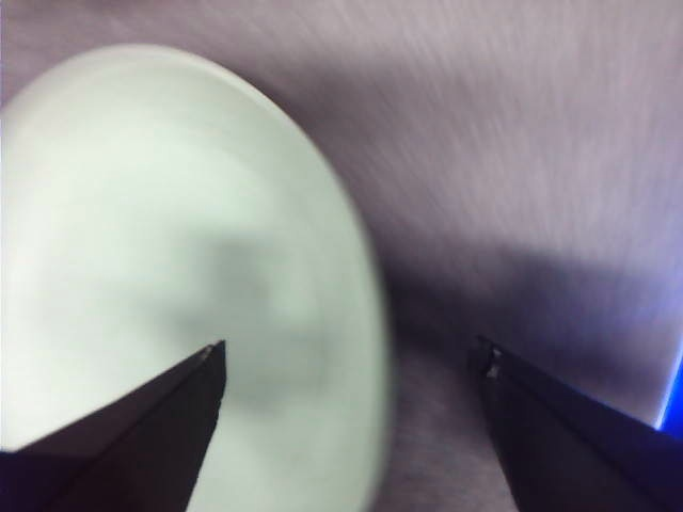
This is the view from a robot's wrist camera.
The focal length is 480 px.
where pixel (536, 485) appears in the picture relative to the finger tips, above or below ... below
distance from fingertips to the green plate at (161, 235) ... 9.4 centimetres
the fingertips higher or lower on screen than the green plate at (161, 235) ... lower
